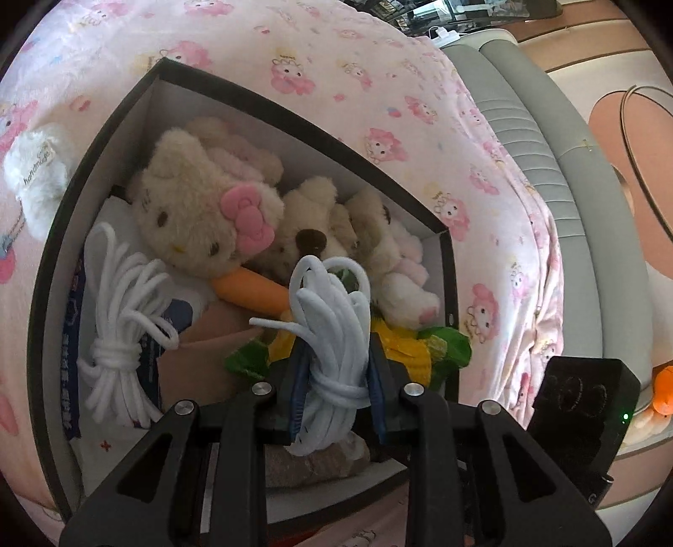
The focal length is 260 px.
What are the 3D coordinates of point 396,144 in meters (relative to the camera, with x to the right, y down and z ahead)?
(0.099, -0.209, 0.373)

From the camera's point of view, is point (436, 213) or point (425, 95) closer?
point (436, 213)

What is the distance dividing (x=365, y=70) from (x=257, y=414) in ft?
1.889

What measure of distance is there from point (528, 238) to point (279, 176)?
0.513 metres

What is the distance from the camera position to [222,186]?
103 mm

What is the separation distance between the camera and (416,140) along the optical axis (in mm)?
387

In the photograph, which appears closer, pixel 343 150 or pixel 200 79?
pixel 200 79

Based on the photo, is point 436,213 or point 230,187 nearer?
point 230,187

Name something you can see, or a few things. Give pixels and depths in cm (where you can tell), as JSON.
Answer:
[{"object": "orange toy", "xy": [665, 391]}, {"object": "white fluffy toy", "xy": [38, 177]}, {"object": "pink cartoon-print cloth", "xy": [379, 84], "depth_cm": 40.6}, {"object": "Hello Kitty plush", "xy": [198, 215], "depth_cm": 10.0}, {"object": "black box", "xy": [295, 122], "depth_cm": 14.3}, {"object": "orange carrot", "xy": [253, 290], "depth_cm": 13.7}]

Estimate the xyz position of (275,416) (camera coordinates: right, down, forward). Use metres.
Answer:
(-0.018, 0.044, 0.070)

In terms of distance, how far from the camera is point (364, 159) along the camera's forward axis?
0.178 meters

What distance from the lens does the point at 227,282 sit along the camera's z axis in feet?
0.423

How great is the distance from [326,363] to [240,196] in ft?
0.265

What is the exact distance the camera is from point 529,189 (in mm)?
477

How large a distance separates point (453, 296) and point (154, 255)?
0.250m

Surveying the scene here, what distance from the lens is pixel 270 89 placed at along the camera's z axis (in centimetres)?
24.6

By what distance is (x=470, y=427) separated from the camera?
2.49 inches

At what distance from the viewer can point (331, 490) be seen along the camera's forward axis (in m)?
0.128
